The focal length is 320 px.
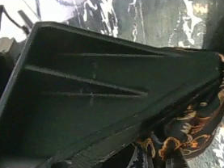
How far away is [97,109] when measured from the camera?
0.13m

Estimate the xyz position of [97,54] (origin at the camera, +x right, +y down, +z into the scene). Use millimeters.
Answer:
(-6, -13, 143)

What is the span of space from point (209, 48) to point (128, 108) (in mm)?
52

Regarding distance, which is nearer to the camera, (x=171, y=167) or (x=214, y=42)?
(x=171, y=167)

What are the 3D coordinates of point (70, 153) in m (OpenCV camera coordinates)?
(-0.014, 0.024, 0.110)

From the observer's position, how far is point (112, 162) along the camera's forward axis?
0.423 feet

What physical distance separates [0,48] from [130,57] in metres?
0.05

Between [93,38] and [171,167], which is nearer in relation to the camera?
[171,167]

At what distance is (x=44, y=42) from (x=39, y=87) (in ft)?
0.07

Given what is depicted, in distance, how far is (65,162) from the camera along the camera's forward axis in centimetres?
10.9

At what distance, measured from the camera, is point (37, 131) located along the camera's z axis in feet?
0.41

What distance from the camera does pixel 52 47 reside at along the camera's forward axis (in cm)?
14.3

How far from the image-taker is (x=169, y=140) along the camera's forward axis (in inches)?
4.99

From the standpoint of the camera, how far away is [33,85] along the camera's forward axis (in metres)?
0.13

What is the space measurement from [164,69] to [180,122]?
0.02 metres

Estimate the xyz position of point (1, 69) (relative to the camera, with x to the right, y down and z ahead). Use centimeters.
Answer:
(-4.6, -0.6, 14.2)

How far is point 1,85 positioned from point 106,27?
0.14m

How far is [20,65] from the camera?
5.13 inches

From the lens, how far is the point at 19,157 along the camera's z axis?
116mm

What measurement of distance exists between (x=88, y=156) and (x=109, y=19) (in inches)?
5.99
